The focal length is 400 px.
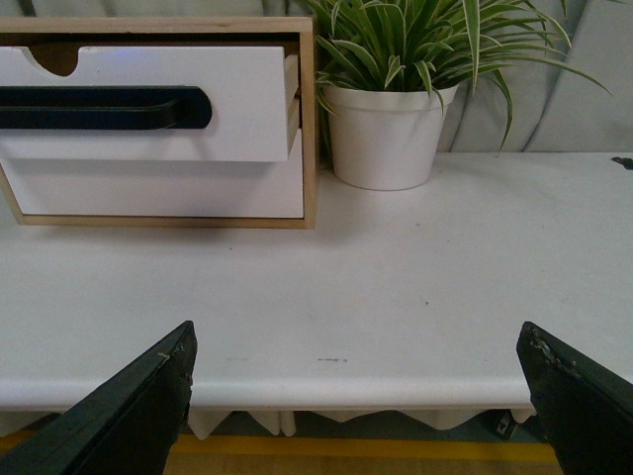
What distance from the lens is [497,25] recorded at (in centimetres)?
47.6

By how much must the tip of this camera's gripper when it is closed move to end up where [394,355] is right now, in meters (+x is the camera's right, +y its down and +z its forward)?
(0.049, 0.061, 0.190)

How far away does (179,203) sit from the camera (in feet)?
1.43

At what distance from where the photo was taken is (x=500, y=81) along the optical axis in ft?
1.86

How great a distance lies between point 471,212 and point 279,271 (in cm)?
25.8

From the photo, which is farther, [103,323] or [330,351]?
[103,323]

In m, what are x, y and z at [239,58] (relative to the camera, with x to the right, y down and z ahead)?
(-0.051, -0.123, 0.262)

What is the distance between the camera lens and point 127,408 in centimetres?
7.0

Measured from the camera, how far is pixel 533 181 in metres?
0.56

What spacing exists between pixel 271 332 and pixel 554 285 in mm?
261

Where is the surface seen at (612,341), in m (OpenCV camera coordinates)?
(0.228, 0.077, 0.301)

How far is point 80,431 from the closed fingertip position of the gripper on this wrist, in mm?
60

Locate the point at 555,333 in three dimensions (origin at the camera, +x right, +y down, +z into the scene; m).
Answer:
(0.188, 0.072, 0.308)

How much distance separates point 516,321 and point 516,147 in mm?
441

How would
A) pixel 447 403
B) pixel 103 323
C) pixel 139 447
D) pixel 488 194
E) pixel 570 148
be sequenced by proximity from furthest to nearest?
pixel 570 148 > pixel 488 194 > pixel 103 323 > pixel 447 403 > pixel 139 447

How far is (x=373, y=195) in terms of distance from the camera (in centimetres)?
52.6

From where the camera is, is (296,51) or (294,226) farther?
(294,226)

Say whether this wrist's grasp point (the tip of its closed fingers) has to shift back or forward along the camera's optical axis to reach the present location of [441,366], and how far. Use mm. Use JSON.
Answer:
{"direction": "forward", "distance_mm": 181}

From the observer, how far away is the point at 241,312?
33.2 centimetres

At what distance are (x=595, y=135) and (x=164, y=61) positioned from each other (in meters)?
0.68

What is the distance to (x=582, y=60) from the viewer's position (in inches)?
22.24

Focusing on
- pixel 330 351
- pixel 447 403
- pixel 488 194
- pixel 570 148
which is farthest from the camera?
pixel 570 148

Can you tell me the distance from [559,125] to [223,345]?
0.63 metres

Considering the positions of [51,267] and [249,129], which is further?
[51,267]

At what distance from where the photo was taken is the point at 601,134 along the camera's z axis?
2.100 ft

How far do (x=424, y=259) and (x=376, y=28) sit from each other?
27.2cm

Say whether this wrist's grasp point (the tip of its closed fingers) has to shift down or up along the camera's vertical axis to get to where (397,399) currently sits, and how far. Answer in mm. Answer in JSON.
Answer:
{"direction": "down", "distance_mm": 84}
